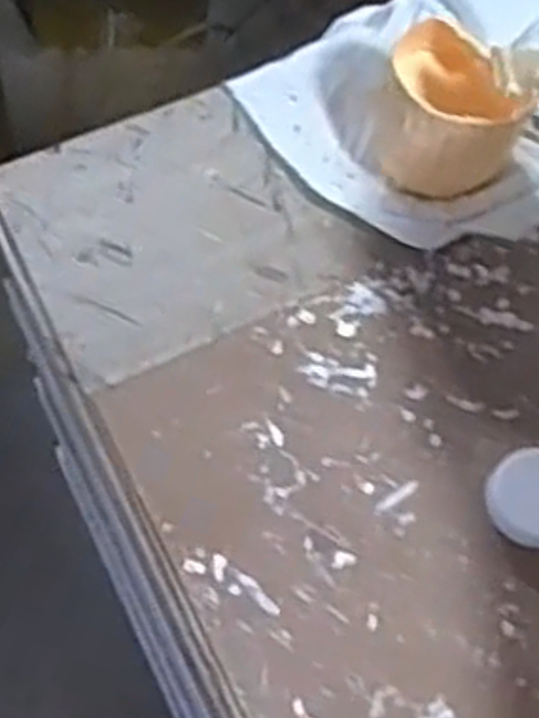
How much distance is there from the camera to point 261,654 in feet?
1.414

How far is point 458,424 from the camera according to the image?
474 mm

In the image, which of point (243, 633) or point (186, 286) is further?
point (186, 286)

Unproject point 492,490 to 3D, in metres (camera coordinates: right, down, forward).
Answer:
(0.086, 0.051, 0.458)

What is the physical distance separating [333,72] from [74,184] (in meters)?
0.130

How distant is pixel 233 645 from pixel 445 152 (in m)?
0.209

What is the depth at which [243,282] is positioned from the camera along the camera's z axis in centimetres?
49.1

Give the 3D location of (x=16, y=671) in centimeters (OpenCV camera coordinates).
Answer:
(-27.6, 33.9, 128.1)

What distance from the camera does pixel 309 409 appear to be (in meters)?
0.470

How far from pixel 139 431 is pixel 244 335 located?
0.060 metres

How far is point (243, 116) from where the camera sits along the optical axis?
521mm

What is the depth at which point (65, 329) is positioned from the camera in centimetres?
47.7

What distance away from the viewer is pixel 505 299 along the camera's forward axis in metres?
0.496

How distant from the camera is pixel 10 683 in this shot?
4.194 feet

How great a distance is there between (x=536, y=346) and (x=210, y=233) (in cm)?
14.5

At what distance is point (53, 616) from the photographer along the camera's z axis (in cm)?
129.3

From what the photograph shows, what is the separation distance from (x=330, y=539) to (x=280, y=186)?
0.158 m

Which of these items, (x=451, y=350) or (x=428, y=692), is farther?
(x=451, y=350)

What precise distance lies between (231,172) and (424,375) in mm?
124

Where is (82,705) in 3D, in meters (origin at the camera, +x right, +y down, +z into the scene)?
(-0.200, 0.369, 1.260)
